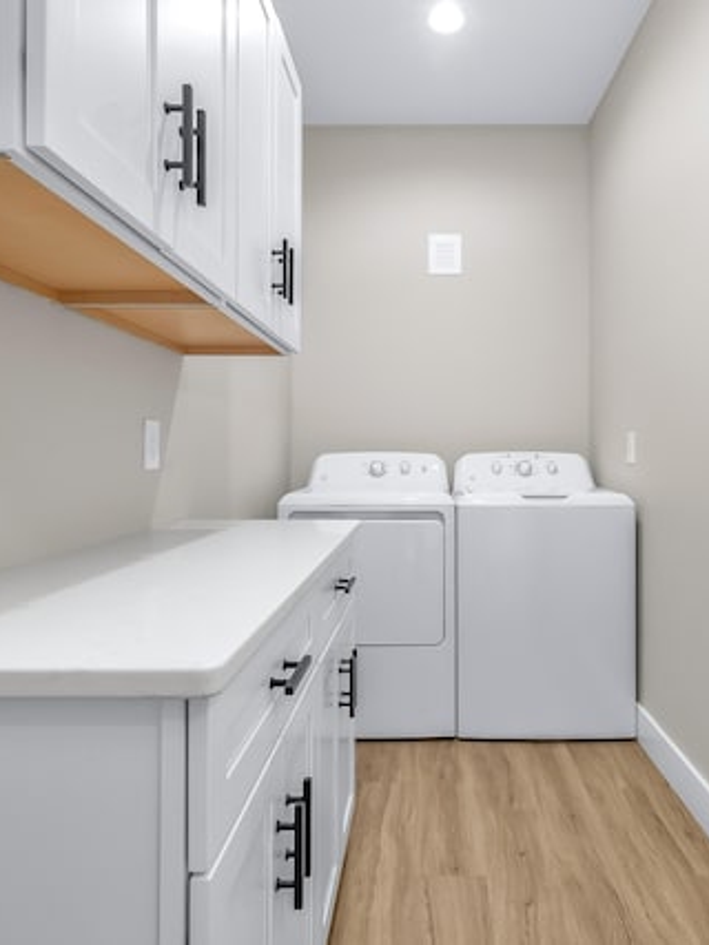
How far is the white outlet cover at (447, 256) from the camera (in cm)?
313.7
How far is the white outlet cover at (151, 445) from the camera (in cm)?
171.9
